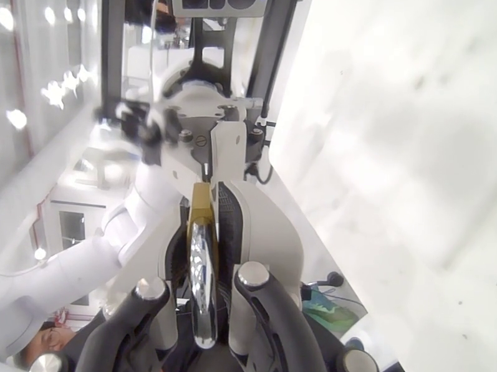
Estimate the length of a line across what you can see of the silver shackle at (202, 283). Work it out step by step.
Actual size ≈ 4.4 cm
Edge pixels: (202, 223), (203, 348)
Size in the image = √((203 − 202)² + (348 − 223)²) = 125 px
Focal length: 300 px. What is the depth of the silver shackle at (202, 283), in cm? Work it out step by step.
Depth = focal length × actual size / size in the image = 300 × 4.4 / 125 = 10.6 cm
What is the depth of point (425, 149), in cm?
23.6
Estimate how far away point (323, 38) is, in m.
0.421
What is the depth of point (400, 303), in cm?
24.8
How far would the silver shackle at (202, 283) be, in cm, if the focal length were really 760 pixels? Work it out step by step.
Depth = focal length × actual size / size in the image = 760 × 4.4 / 125 = 26.8 cm
